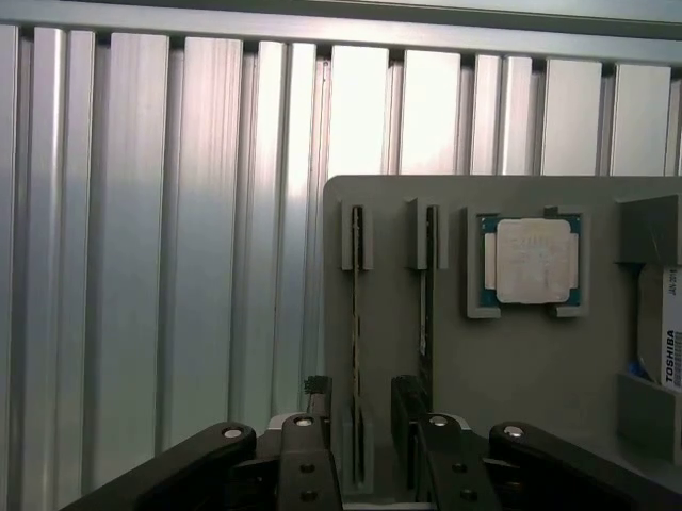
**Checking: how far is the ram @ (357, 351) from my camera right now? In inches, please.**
8.6in

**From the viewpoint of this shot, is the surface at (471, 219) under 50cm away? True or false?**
true

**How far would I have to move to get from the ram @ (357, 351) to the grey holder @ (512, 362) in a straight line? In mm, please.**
84mm

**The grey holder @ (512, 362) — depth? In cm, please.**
22.5cm

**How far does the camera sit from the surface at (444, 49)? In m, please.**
0.232m

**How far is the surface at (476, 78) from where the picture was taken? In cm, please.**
23.2cm

